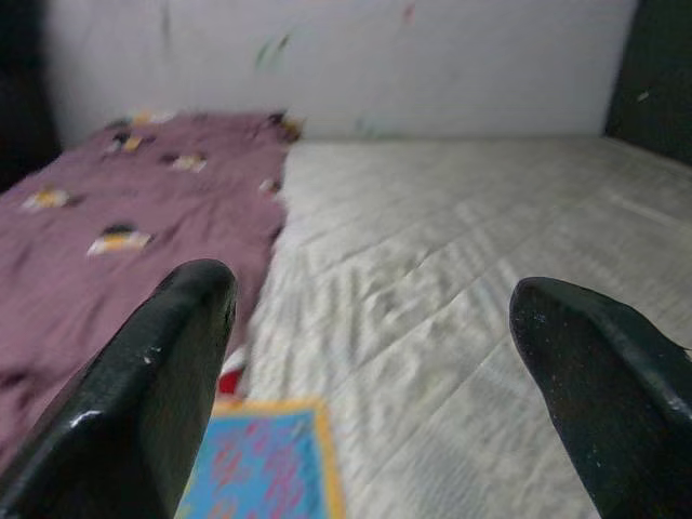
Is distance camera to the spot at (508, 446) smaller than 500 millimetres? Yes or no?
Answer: yes
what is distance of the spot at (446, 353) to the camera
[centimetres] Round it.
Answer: roughly 50 centimetres
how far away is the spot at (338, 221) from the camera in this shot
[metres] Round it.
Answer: roughly 0.84 metres
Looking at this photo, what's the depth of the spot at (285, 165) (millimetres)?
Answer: roughly 1172 millimetres
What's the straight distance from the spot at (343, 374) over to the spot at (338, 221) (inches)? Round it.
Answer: roughly 17 inches
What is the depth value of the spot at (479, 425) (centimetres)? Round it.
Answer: roughly 41 centimetres
